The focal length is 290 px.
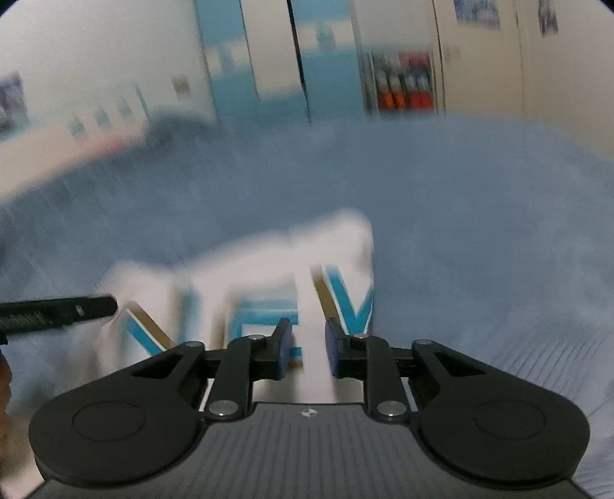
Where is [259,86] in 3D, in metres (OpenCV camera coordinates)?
(-0.360, -1.228, 1.721)

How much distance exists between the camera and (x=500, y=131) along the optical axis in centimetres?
69.3

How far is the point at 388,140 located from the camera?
0.67m

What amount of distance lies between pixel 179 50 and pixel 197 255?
75.16 inches

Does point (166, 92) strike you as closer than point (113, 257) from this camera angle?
No

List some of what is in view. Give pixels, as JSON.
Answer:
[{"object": "white garment", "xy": [238, 268]}]

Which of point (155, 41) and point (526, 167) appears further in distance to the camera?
point (155, 41)

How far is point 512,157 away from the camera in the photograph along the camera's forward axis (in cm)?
49.1

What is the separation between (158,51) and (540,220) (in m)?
2.02

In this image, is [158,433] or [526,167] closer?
[158,433]

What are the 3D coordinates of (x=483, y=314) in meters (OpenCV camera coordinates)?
(0.141, 0.043, 0.202)

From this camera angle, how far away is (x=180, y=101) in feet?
5.04

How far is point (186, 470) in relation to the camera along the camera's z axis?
0.04 meters

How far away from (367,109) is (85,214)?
1834 mm

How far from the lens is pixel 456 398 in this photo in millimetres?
56

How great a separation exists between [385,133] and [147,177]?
2.504 feet

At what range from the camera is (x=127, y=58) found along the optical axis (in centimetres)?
103.6

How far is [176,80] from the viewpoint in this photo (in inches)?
57.60
